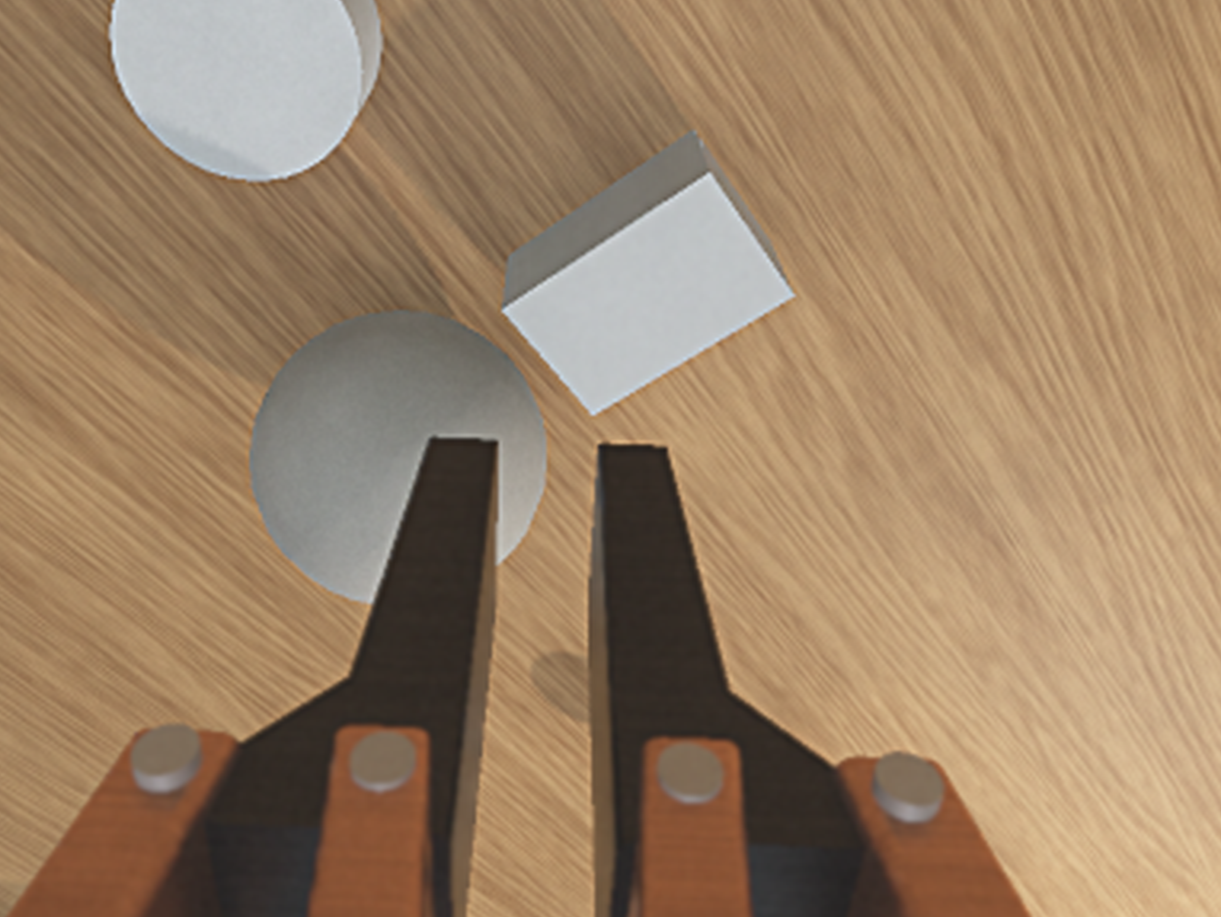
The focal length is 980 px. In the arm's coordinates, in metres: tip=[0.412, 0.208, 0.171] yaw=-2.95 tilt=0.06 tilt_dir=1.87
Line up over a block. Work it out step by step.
Block: pixel (644, 276)
Spot straight below the gripper: (554, 162)
Gap right in the picture ≈ 0.020 m
Gap up in the picture ≈ -0.014 m
Picture right, in the arm's axes = (cos(yaw), sin(yaw)) = (cos(-2.95), sin(-2.95)) = (-0.982, -0.190)
Picture up, in the arm's axes = (-sin(yaw), cos(yaw)) = (0.190, -0.982)
Move = gap right × picture right + gap up × picture up = 0.020 × (-0.982, -0.190) + (-0.014) × (0.190, -0.982) = (-0.022, 0.010) m
Target = tip + move = (0.412, 0.208) + (-0.022, 0.010) = (0.390, 0.218) m
Length of the move = √((-0.022)² + 0.010²) = 0.024 m
Lined up before moving (within 0.02 m)? 0.024 ≥ 0.02, so no
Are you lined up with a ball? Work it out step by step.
Ball: pixel (375, 432)
Spot straight below the gripper: (554, 162)
Gap right in the picture ≈ -0.033 m
Gap up in the picture ≈ -0.035 m
Picture right, in the arm's axes = (cos(yaw), sin(yaw)) = (cos(-2.95), sin(-2.95)) = (-0.982, -0.190)
Picture up, in the arm's axes = (-sin(yaw), cos(yaw)) = (0.190, -0.982)
Move = gap right × picture right + gap up × picture up = -0.033 × (-0.982, -0.190) + (-0.035) × (0.190, -0.982) = (0.026, 0.041) m
Target = tip + move = (0.412, 0.208) + (0.026, 0.041) = (0.438, 0.249) m
Length of the move = √(0.026² + 0.041²) = 0.049 m
Lined up (within 0.02 m)? 0.049 ≥ 0.02, so no
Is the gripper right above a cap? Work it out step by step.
Cap: pixel (247, 43)
Spot straight below the gripper: (554, 162)
Gap right in the picture ≈ -0.059 m
Gap up in the picture ≈ 0.031 m
Picture right, in the arm's axes = (cos(yaw), sin(yaw)) = (cos(-2.95), sin(-2.95)) = (-0.982, -0.190)
Picture up, in the arm's axes = (-sin(yaw), cos(yaw)) = (0.190, -0.982)
Move = gap right × picture right + gap up × picture up = -0.059 × (-0.982, -0.190) + 0.031 × (0.190, -0.982) = (0.064, -0.019) m
Target = tip + move = (0.412, 0.208) + (0.064, -0.019) = (0.476, 0.189) m
Length of the move = √(0.064² + (-0.019)²) = 0.067 m
Lined up (within 0.02 m)? 0.067 ≥ 0.02, so no
